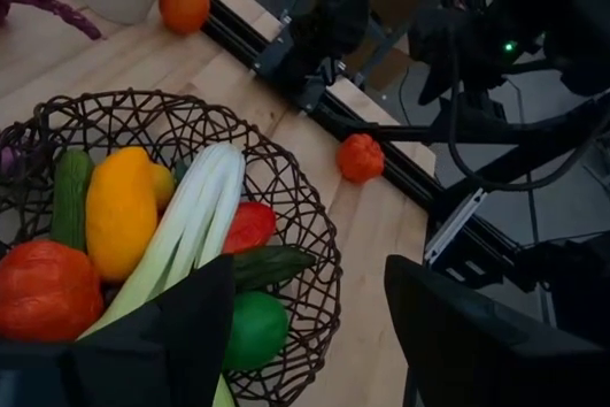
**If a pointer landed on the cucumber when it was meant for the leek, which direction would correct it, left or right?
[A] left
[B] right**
[B]

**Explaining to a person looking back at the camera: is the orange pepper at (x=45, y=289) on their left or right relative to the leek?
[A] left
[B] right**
[B]

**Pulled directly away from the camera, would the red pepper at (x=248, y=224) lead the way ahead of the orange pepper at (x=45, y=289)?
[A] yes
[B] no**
[A]

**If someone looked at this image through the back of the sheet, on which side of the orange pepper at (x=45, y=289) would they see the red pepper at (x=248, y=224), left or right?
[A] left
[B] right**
[A]

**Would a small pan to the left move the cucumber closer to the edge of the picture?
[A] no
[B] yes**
[A]

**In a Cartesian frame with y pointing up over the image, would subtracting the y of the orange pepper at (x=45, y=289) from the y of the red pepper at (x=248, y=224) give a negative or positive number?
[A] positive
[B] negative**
[A]

